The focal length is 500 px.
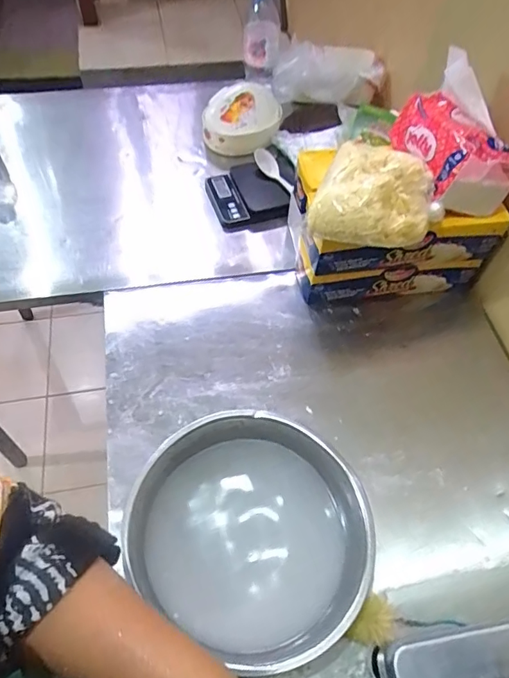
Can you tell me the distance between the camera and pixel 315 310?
2.643ft

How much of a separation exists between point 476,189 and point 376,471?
0.395 metres

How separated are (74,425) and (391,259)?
41.87 inches

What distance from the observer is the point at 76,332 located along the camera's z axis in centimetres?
161.1

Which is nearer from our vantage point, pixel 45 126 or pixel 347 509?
pixel 347 509

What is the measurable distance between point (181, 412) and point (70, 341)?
1.058m

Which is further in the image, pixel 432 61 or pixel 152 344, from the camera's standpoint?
pixel 432 61

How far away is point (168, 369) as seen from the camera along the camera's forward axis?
0.718m

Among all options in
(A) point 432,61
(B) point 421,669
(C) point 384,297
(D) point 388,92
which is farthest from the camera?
(D) point 388,92

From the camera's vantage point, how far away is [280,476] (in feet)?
2.012

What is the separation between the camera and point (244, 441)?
2.021 feet

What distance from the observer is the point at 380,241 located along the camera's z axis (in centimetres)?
63.6

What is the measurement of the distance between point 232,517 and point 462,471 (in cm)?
30.6

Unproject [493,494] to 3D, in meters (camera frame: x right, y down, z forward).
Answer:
(0.307, 0.200, 0.638)

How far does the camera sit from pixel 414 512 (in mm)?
643

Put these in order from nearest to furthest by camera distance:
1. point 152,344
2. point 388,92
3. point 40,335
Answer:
point 152,344 → point 388,92 → point 40,335

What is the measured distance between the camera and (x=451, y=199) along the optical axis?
663 millimetres

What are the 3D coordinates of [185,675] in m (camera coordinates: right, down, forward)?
(-0.042, 0.204, 0.300)

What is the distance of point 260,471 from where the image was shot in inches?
24.20

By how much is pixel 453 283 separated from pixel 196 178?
533 mm

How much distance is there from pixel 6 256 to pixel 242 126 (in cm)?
52.5

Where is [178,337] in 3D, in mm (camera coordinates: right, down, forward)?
(-115, -3, 749)

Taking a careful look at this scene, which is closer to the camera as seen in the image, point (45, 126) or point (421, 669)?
point (421, 669)
